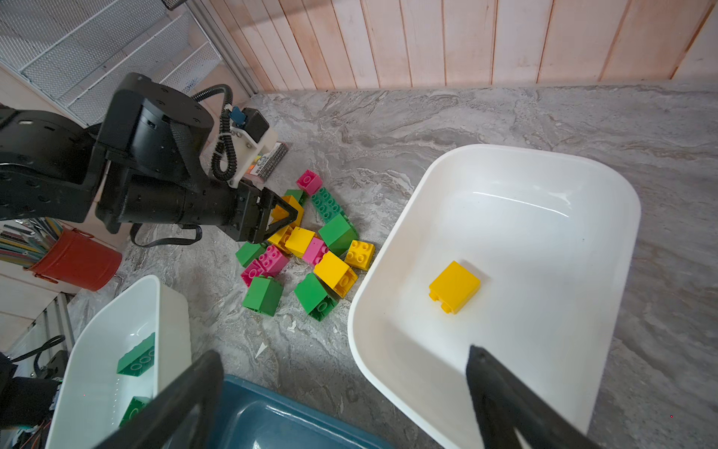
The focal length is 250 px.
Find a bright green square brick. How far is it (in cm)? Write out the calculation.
Pixel: (265, 290)
Opposite edges: (248, 288), (279, 301)
Span in pixels = √((279 − 248)² + (301 − 288)²) = 34 px
Actual span ≈ 4.3 cm
Distance = focal length × actual span / span in pixels = 250 × 4.3 / 34 = 31.6 cm
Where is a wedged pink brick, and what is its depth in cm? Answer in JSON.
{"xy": [273, 260], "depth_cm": 36.2}
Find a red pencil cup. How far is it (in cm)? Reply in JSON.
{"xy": [80, 262], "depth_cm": 52.2}
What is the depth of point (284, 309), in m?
0.339
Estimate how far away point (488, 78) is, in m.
0.427
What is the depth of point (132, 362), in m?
0.360
